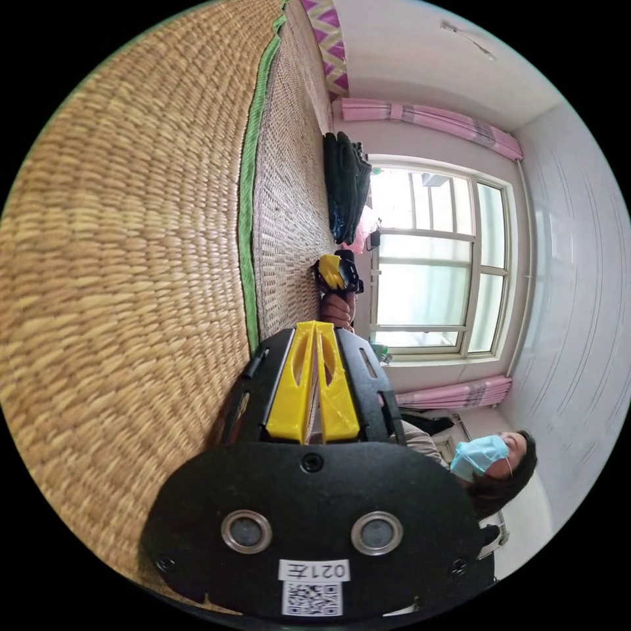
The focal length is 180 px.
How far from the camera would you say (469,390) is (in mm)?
2355

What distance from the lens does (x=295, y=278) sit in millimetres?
435

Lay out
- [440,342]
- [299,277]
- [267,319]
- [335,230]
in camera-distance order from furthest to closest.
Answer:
[440,342]
[335,230]
[299,277]
[267,319]

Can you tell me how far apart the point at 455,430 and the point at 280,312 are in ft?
12.874

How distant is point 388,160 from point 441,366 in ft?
10.416

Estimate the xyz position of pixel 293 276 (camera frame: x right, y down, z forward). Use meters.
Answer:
(-0.054, -0.101, 0.416)

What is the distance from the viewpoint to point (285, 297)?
0.367m

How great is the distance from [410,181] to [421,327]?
7.352ft

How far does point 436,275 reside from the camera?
2.419 meters

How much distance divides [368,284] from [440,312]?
1320mm

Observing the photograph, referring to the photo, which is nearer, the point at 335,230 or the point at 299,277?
the point at 299,277

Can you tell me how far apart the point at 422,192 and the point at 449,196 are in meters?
0.465

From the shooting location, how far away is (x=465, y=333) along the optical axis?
2500 millimetres

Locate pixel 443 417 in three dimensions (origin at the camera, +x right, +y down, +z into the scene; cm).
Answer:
(228.5, 174.1, 260.8)

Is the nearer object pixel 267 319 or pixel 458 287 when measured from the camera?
pixel 267 319

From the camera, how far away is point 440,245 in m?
2.262

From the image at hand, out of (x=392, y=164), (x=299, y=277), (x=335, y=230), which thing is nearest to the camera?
(x=299, y=277)

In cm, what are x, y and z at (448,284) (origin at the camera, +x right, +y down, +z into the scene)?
(204.8, -56.2, 241.7)

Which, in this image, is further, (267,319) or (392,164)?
(392,164)

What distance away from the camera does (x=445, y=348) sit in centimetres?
265.4

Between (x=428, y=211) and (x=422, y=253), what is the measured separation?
64.8 centimetres

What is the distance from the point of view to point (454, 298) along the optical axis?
245.9 centimetres

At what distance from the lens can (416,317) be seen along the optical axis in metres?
2.666
